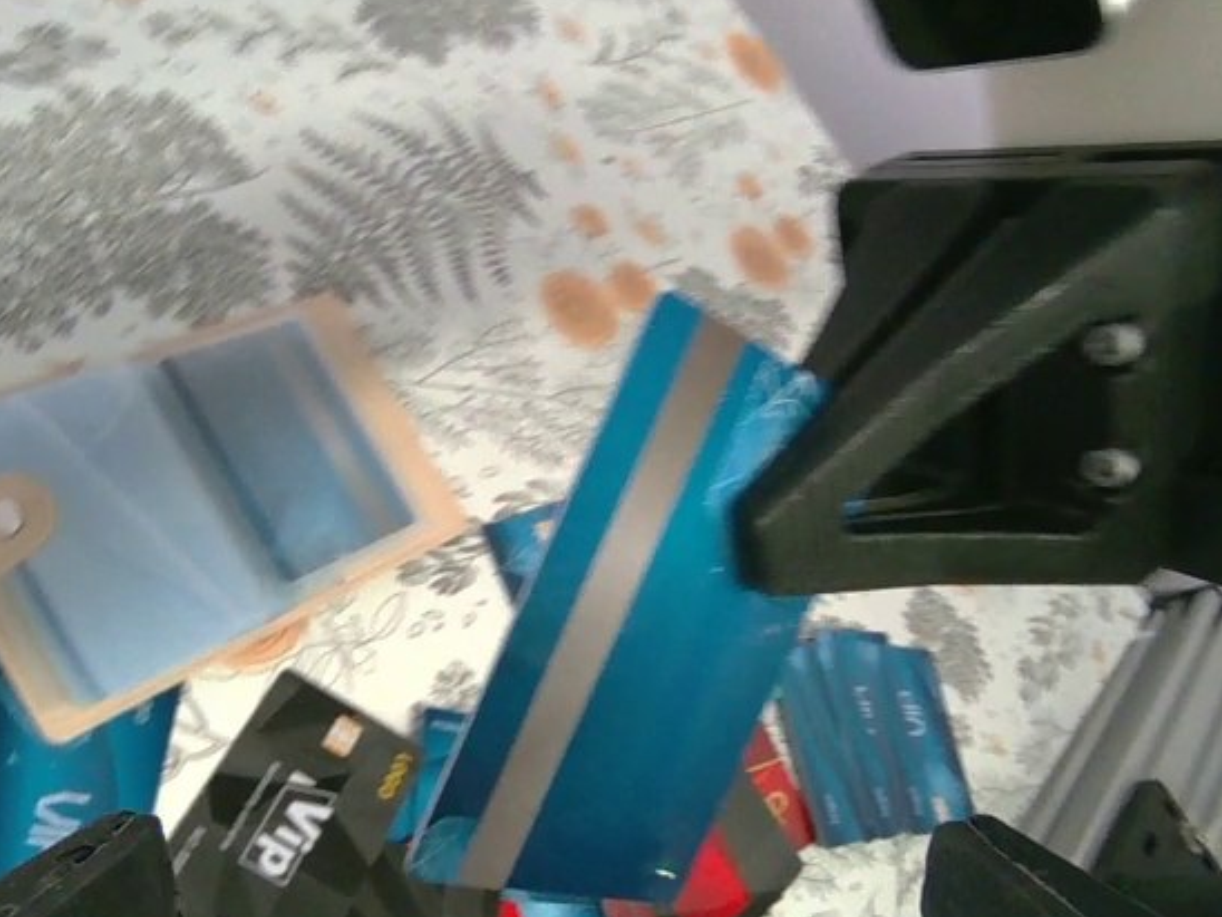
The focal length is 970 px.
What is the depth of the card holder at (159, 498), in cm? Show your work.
True span ≈ 9.9 cm
Edge pixels: (96, 369), (245, 646)
Span in pixels = √((245 - 96)² + (646 - 369)²) = 315 px
Distance = focal length · true span / span in pixels = 970 · 9.9 / 315 = 30.5 cm
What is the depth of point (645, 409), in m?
0.130
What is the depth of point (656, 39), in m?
0.568
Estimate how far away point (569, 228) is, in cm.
46.2
